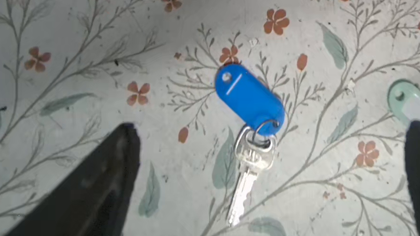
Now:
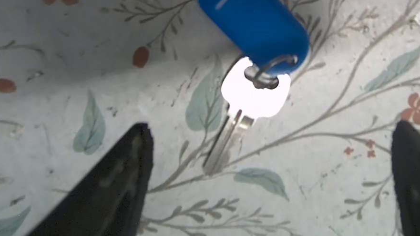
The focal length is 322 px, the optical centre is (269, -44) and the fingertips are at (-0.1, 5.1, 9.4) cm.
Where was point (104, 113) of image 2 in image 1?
[160, 180]
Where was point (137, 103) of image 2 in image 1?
[181, 170]
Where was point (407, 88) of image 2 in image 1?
[356, 138]
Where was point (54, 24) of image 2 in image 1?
[133, 118]
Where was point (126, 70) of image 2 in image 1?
[174, 145]
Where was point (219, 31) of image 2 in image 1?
[229, 110]
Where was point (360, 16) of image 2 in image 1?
[314, 90]
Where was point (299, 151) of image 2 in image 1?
[291, 199]
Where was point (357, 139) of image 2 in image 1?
[330, 184]
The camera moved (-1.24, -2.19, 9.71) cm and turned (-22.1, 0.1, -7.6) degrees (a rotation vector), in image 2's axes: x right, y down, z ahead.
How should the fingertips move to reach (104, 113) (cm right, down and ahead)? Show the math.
In image 1: (160, 180)
Lens distortion: small, but non-square pixels can throw off triangulation
Depth ≈ 12.3 cm
Right of the camera ≈ -6.3 cm
Down from the camera ≈ 5.6 cm
From the fingertips = (right, down, depth) − fingertips = (-6.3, 5.6, 12.3) − (-0.1, 5.1, 9.4) = (-6.2, 0.5, 2.9) cm
Between the fingers? no
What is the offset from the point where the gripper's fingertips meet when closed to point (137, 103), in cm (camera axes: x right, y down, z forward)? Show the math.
In image 1: (181, 170)
Lens distortion: small, but non-square pixels can throw off triangulation
Depth ≈ 12.3 cm
Right of the camera ≈ -5.0 cm
Down from the camera ≈ 5.2 cm
From the fingertips = (right, down, depth) − fingertips = (-5.0, 5.2, 12.3) − (-0.1, 5.1, 9.4) = (-4.9, 0.1, 2.9) cm
Between the fingers? no
